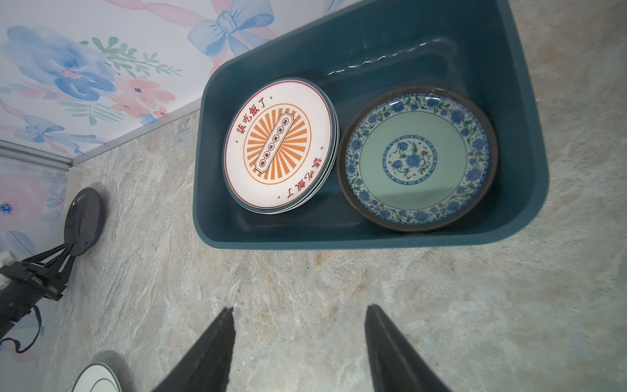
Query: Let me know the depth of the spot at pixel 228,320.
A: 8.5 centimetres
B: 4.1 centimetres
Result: A
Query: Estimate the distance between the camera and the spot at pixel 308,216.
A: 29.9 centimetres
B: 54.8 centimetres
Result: A
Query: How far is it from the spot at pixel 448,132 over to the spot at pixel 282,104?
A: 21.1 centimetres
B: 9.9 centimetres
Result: A
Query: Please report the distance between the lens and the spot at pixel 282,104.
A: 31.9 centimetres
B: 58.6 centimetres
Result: A
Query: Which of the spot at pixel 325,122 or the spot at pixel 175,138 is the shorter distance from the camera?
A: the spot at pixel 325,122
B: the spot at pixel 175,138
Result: A
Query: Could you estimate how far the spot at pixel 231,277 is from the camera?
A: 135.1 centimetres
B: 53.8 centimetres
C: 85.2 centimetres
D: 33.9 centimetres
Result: D
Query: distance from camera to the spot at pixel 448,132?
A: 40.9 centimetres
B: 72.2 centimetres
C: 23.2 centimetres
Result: C
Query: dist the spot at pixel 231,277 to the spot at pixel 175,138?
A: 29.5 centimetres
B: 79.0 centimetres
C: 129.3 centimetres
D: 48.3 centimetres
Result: A
